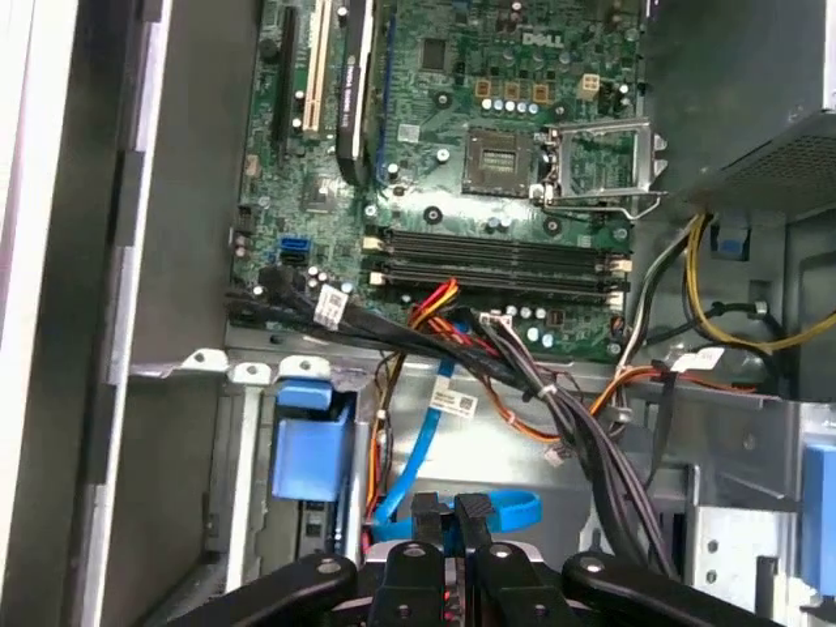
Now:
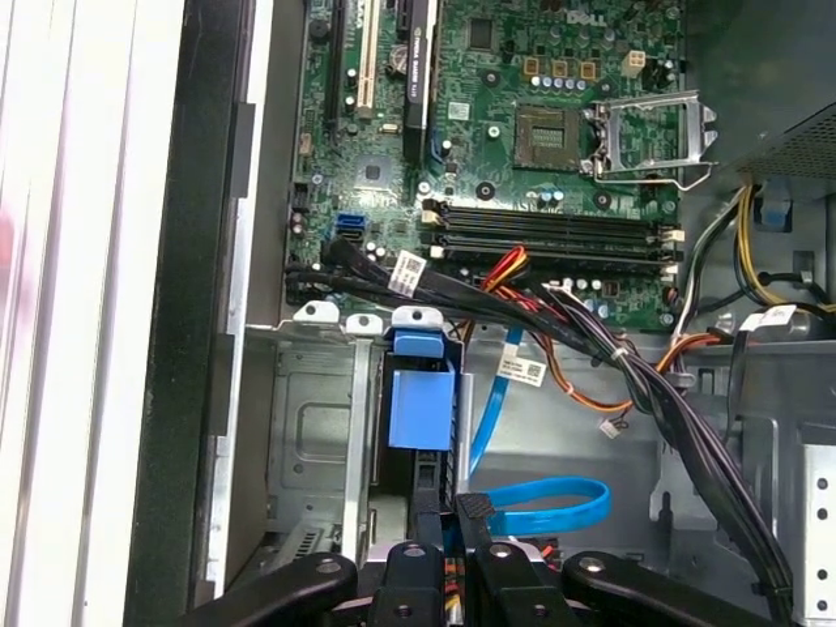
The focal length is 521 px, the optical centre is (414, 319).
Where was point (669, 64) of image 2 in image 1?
[624, 88]
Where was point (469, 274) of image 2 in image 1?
[409, 301]
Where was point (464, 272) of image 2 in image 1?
[406, 298]
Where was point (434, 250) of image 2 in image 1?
[374, 276]
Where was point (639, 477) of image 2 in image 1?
[583, 506]
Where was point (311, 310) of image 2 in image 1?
[200, 357]
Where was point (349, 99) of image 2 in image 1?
[296, 122]
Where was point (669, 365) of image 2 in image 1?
[610, 397]
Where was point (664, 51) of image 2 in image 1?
[621, 74]
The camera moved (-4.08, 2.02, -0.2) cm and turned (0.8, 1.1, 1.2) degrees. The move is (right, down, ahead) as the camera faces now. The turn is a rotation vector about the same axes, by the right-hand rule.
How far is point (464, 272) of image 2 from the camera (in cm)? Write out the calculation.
Match in image 1: (406, 298)
Lens distortion: small
Corrected for the turn = (406, 298) rotated by (-0.8, -1.1, -1.2) degrees = (396, 306)
Parallax in x = 396 - 464 = -68 px
Pixels from centre = 396 - 414 = -18 px
Depth = (focal length · move right - pixels from centre · move ahead) / parallax = (521 · (-4.08) - (-18) · (-0.2)) / (-68) = (-2125.68 - 3.6) / (-68) = -2129.28 / (-68) = 31.3 cm
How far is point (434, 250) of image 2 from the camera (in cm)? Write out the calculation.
Match in image 1: (374, 276)
Lens distortion: small
Corrected for the turn = (374, 276) rotated by (-0.8, -1.1, -1.2) degrees = (363, 284)
Parallax in x = 363 - 434 = -71 px
Pixels from centre = 363 - 414 = -51 px
Depth = (focal length · move right - pixels from centre · move ahead) / parallax = (521 · (-4.08) - (-51) · (-0.2)) / (-71) = (-2125.68 - 10.2) / (-71) = -2135.88 / (-71) = 30.1 cm
